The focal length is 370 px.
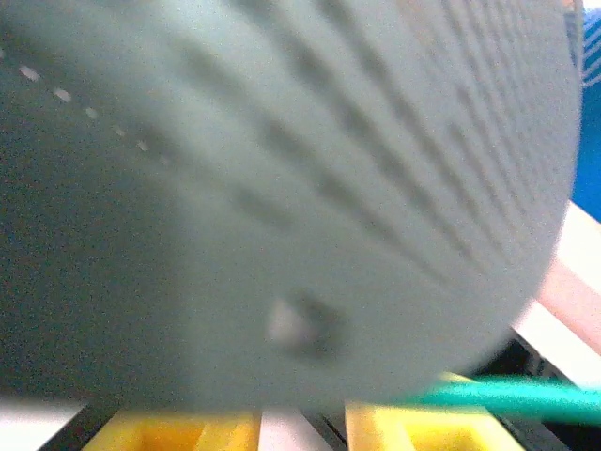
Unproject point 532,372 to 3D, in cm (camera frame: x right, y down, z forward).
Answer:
(19.2, 12.1, 30.0)

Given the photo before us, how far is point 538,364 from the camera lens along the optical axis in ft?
1.01

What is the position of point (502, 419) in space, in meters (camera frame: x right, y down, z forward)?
(0.034, 0.032, 0.060)

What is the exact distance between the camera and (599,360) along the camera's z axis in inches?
18.95

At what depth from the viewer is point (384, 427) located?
0.06 meters

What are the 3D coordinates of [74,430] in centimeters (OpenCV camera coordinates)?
(-3.4, 3.1, 5.5)

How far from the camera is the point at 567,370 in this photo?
0.44 m

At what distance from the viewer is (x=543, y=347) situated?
1.484ft

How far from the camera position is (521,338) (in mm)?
327

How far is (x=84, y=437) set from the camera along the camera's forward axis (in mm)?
54

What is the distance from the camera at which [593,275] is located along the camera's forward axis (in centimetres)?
46.7

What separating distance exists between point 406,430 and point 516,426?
1.8cm

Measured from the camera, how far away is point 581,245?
0.46m
